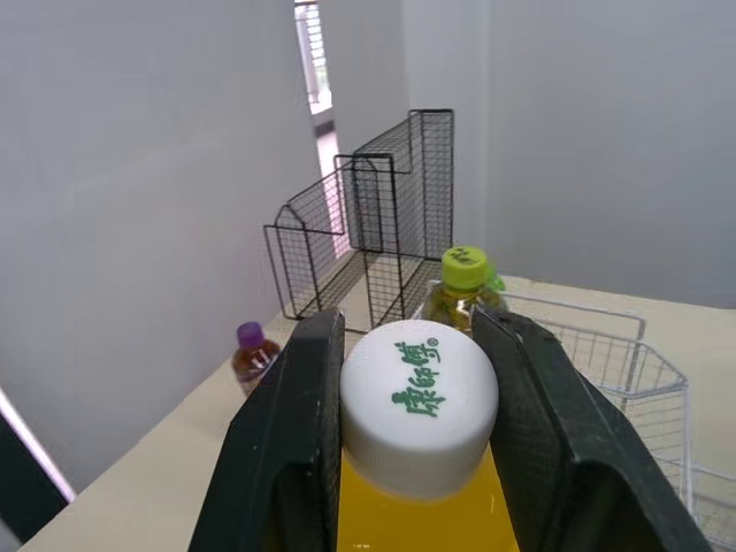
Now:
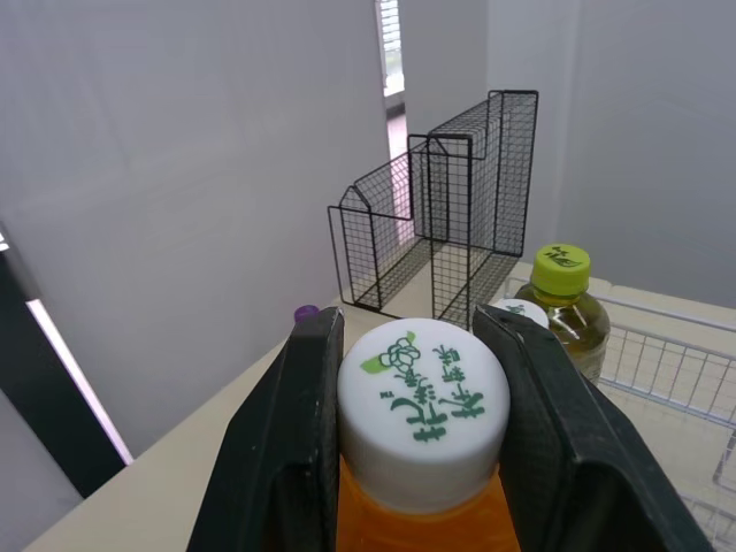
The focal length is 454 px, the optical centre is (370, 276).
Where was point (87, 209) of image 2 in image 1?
[15, 242]
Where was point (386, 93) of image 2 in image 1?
[315, 111]
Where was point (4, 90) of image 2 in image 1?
out of view
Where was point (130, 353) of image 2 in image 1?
[68, 386]
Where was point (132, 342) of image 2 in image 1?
[70, 374]
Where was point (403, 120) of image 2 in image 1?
[332, 136]
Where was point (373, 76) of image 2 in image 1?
[300, 99]
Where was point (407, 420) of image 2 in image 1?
moved
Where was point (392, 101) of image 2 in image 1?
[321, 119]
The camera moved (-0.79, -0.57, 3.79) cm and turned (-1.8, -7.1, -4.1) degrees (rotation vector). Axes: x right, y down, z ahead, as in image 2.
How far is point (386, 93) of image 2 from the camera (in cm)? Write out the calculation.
Same point in image 1: (315, 111)
Lens distortion: small
Corrected for the turn = (315, 111) rotated by (1.8, 7.1, 4.1) degrees = (384, 94)
Parallax in x = 384 - 386 = -2 px, too small to triangulate
Depth: about 97.1 cm
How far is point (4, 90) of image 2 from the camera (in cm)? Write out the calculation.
Same point in image 1: out of view, so can't triangulate
Depth: about 48.3 cm
